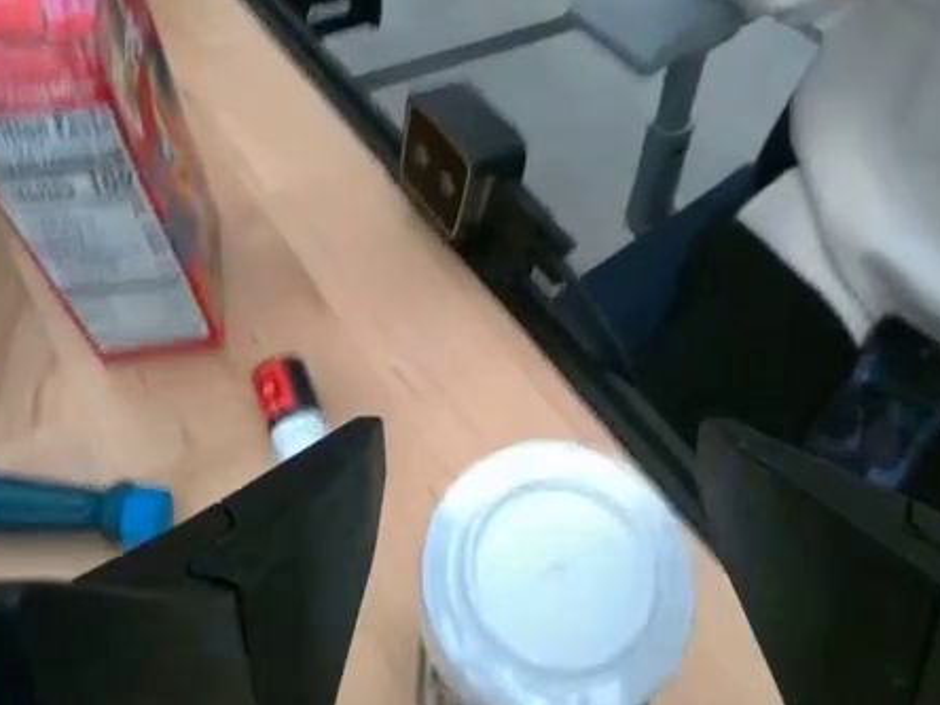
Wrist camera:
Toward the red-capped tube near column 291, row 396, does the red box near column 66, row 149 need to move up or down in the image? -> Down.
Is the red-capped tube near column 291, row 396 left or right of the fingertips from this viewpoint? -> Left.
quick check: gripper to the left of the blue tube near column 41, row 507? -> No.
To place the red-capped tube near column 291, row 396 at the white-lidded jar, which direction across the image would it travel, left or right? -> Right.
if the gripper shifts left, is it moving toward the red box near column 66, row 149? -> Yes.
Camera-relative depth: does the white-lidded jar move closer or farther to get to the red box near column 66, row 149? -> Farther.
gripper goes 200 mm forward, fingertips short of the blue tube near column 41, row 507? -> No.
